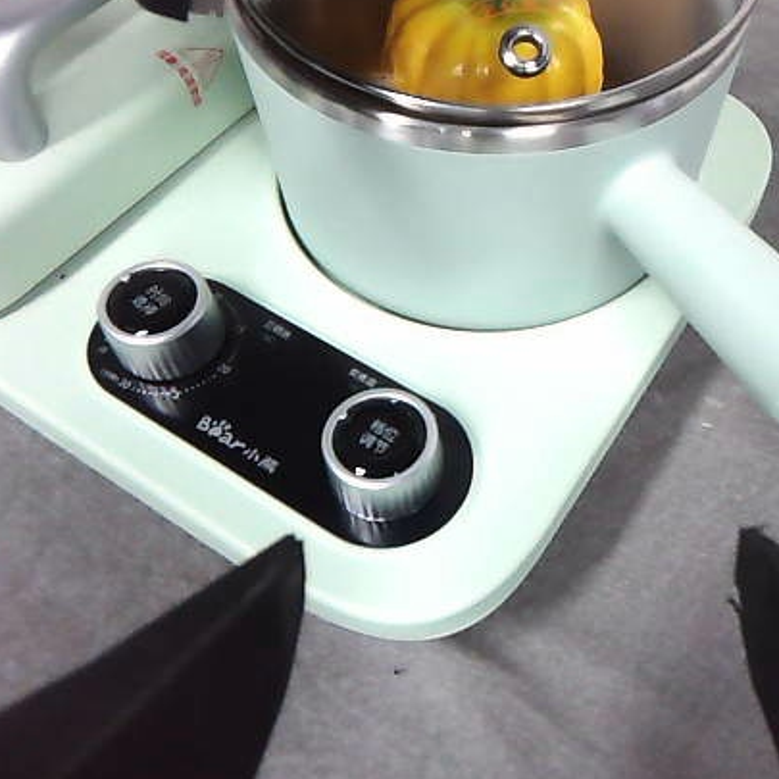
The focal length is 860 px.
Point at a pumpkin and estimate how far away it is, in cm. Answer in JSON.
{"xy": [493, 29], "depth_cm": 29.7}
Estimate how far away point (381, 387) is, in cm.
27.4
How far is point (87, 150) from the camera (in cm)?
28.6
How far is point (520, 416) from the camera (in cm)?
27.2
